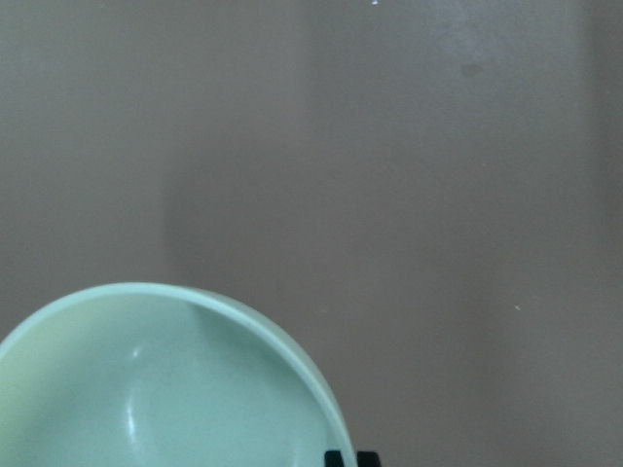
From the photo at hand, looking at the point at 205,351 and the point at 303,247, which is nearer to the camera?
the point at 205,351

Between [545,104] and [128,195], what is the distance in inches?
12.10

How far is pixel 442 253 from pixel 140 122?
25.3cm

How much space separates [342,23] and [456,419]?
0.915 ft

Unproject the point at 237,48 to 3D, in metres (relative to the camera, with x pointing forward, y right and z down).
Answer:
(0.339, -0.057, -0.138)

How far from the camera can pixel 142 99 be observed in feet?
1.179

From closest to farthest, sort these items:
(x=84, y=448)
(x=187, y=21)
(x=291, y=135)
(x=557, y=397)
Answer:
1. (x=84, y=448)
2. (x=557, y=397)
3. (x=291, y=135)
4. (x=187, y=21)

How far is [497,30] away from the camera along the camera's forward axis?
290 millimetres

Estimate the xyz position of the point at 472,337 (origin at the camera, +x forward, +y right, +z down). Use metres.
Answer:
(0.289, 0.103, 0.068)

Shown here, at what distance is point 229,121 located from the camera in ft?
1.110

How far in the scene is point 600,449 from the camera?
0.268m

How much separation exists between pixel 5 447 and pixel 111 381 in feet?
0.153

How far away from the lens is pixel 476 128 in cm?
29.2

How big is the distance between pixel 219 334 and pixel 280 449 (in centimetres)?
5.7

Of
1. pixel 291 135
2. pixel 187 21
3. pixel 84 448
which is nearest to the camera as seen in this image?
pixel 84 448

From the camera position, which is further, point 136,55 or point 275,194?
point 136,55

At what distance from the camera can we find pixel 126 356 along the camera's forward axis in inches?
7.85

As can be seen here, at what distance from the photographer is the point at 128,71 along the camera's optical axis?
364mm

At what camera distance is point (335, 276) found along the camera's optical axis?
0.313m

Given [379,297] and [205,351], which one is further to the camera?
[379,297]

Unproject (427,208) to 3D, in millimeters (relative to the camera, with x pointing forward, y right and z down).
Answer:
(299, 76, -16)

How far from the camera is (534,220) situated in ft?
0.923

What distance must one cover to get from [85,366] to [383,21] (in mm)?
276
